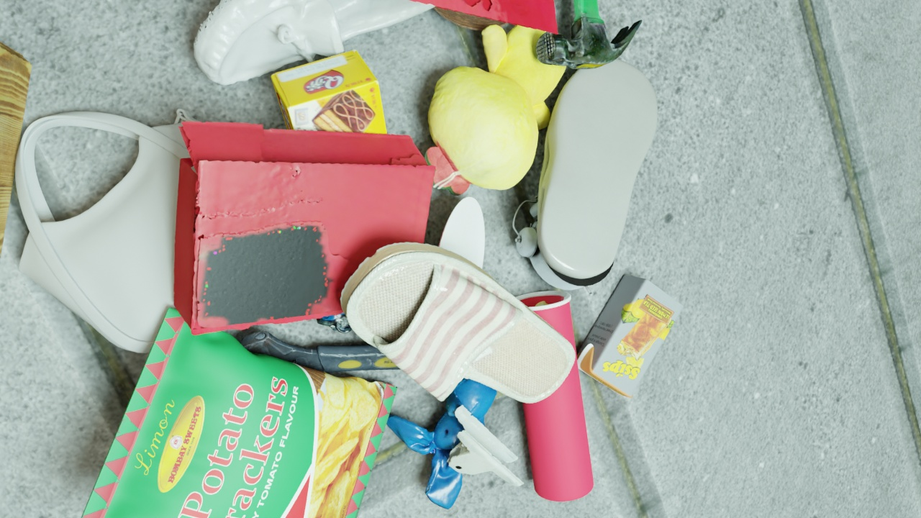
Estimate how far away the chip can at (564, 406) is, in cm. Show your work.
Edge pixels: (538, 291), (565, 501)
Real size parallel to the image plane ~ 23.3 cm
Size in pixels = sqrt((565 - 538)**2 + (501 - 291)**2) = 212 px
Focal length ~ 660 px
Distance from the camera = focal length * real size / size in pixels = 660 * 23.3 / 212 = 72.5 cm
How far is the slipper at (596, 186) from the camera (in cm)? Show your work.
Edge pixels: (622, 60), (554, 273)
Real size parallel to the image plane ~ 23.7 cm
Size in pixels = sqrt((622 - 554)**2 + (273 - 60)**2) = 224 px
Distance from the camera = focal length * real size / size in pixels = 660 * 23.7 / 224 = 69.8 cm
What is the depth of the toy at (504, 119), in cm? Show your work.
Edge pixels: (513, 26), (461, 194)
Real size parallel to the image plane ~ 17.7 cm
Size in pixels = sqrt((513 - 461)**2 + (194 - 26)**2) = 176 px
Distance from the camera = focal length * real size / size in pixels = 660 * 17.7 / 176 = 66.4 cm
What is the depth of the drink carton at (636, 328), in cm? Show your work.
Edge pixels: (654, 284), (599, 382)
Real size parallel to the image plane ~ 13.0 cm
Size in pixels = sqrt((654 - 599)**2 + (382 - 284)**2) = 112 px
Distance from the camera = focal length * real size / size in pixels = 660 * 13.0 / 112 = 76.6 cm
